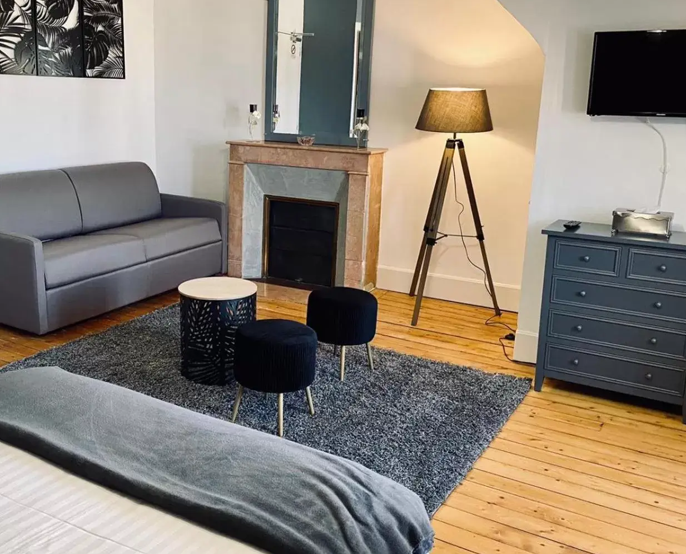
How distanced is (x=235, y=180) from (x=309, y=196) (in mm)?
600

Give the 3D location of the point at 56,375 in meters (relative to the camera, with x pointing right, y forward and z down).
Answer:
(-0.90, 2.18, 0.31)

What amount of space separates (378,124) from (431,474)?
9.68 ft

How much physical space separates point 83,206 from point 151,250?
0.63m

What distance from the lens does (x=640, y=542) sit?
2515 mm

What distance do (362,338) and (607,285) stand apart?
1202 millimetres

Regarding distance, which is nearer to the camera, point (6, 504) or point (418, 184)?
point (6, 504)

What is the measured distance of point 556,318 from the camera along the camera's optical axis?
11.8 ft

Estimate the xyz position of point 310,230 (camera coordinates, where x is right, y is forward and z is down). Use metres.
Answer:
(-0.25, 5.33, -0.35)

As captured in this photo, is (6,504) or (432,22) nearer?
(6,504)

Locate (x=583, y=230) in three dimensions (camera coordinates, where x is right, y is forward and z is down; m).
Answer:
(1.19, 3.56, -0.23)

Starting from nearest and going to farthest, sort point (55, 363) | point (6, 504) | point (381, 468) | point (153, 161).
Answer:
1. point (6, 504)
2. point (381, 468)
3. point (55, 363)
4. point (153, 161)

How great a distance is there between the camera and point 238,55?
5.44 meters

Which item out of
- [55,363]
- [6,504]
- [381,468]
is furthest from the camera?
[55,363]

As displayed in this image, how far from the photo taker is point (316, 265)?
5.36 metres

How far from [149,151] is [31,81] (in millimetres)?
1291

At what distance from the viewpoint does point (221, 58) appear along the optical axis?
5516 mm

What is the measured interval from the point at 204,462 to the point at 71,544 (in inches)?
14.8

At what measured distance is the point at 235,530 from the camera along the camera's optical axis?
1.48 m

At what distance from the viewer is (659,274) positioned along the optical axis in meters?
3.33

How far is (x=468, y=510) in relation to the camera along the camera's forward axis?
2633 mm

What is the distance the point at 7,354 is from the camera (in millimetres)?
3795

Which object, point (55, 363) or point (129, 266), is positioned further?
point (129, 266)
